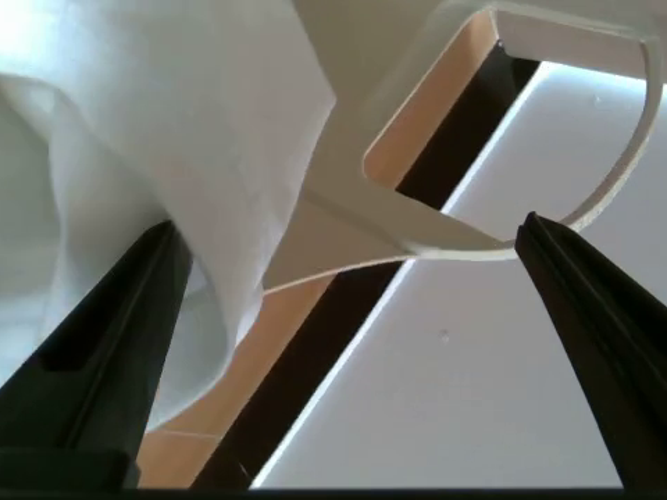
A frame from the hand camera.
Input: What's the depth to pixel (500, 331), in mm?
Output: around 590 millimeters
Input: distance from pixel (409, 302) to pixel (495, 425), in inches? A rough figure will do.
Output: around 8 inches
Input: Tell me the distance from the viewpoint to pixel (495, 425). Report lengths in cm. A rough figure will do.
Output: around 55 centimeters
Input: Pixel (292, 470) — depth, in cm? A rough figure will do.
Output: around 67 centimeters
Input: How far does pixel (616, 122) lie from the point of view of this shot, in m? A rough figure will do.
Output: around 0.61 meters
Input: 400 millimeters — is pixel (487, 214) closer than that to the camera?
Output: no
